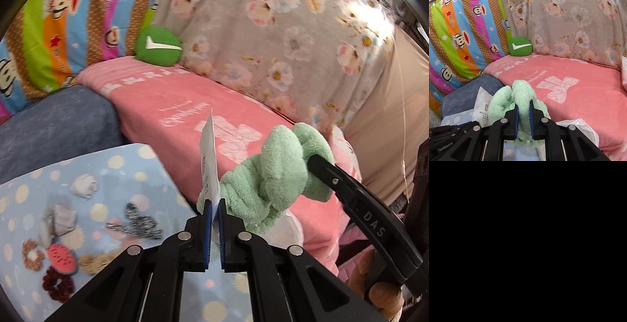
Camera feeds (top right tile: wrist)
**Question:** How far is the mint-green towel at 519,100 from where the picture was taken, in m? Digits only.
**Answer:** 0.109

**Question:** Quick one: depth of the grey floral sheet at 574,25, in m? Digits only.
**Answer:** 0.651

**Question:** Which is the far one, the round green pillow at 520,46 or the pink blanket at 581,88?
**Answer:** round green pillow

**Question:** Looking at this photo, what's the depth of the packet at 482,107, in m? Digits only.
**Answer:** 0.168

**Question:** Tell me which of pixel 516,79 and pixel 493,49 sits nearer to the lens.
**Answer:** pixel 516,79

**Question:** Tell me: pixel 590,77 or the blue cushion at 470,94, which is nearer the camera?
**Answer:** pixel 590,77

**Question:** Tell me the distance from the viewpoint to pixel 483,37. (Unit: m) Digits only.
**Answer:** 0.875

